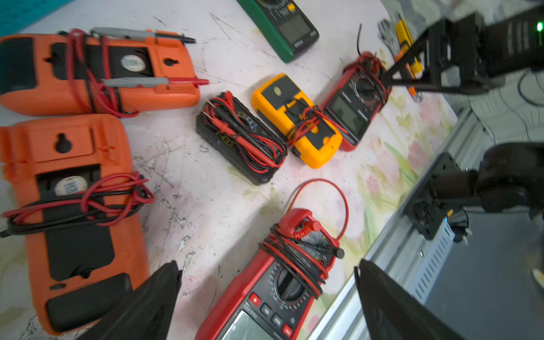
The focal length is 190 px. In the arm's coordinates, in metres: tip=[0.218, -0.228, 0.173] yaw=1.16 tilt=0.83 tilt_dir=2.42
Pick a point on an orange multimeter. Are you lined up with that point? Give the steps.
Orange multimeter: pixel (87, 261)
Going straight down, the gripper lands at: (228, 248)
Offset right in the picture ≈ -0.123 m
Offset up in the picture ≈ -0.003 m
Picture right, in the arm's axes = (cos(yaw), sin(yaw)) = (cos(1.16), sin(1.16)) = (0.399, 0.917)
Picture up, in the arm's axes = (-sin(yaw), cos(yaw)) = (-0.917, 0.399)
Move = offset right × picture right + offset up × picture up = -0.123 × (0.399, 0.917) + (-0.003) × (-0.917, 0.399) = (-0.046, -0.114) m
New position = tip + move = (0.218, -0.228) + (-0.046, -0.114) = (0.172, -0.342) m
Length of the move = √((-0.046)² + (-0.114)²) = 0.123 m
Lined up (within 0.02 m)? 0.123 ≥ 0.02, so no
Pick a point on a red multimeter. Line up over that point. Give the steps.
Red multimeter: pixel (261, 308)
Going straight down, the gripper lands at: (228, 248)
Offset right in the picture ≈ 0.028 m
Offset up in the picture ≈ -0.050 m
Picture right, in the arm's axes = (cos(yaw), sin(yaw)) = (cos(1.16), sin(1.16)) = (0.399, 0.917)
Picture up, in the arm's axes = (-sin(yaw), cos(yaw)) = (-0.917, 0.399)
Move = offset right × picture right + offset up × picture up = 0.028 × (0.399, 0.917) + (-0.050) × (-0.917, 0.399) = (0.057, 0.006) m
New position = tip + move = (0.218, -0.228) + (0.057, 0.006) = (0.275, -0.222) m
Length of the move = √(0.057² + 0.006²) = 0.057 m
Lined up to begin with (within 0.02 m)? 0.057 ≥ 0.02, so no
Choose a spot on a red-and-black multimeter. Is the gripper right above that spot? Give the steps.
Red-and-black multimeter: pixel (357, 98)
Going straight down, the gripper lands at: (228, 248)
Offset right in the picture ≈ 0.202 m
Offset up in the picture ≈ 0.221 m
Picture right, in the arm's axes = (cos(yaw), sin(yaw)) = (cos(1.16), sin(1.16)) = (0.399, 0.917)
Picture up, in the arm's axes = (-sin(yaw), cos(yaw)) = (-0.917, 0.399)
Move = offset right × picture right + offset up × picture up = 0.202 × (0.399, 0.917) + 0.221 × (-0.917, 0.399) = (-0.122, 0.273) m
New position = tip + move = (0.218, -0.228) + (-0.122, 0.273) = (0.096, 0.045) m
Length of the move = √((-0.122)² + 0.273²) = 0.299 m
Lined up (within 0.02 m)? 0.299 ≥ 0.02, so no
